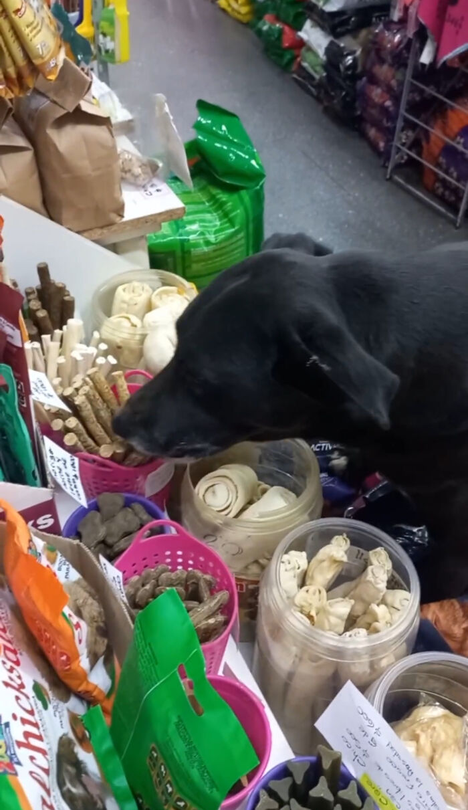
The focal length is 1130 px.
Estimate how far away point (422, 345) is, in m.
1.312
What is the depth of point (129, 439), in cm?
137.4
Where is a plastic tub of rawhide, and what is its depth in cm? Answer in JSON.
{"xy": [331, 619], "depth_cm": 126.4}
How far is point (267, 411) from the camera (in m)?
1.339
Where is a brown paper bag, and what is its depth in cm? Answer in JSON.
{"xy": [73, 152], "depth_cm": 160.3}
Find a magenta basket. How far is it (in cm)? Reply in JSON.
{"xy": [184, 559], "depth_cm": 133.1}
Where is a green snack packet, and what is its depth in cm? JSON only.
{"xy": [213, 203], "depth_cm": 211.1}
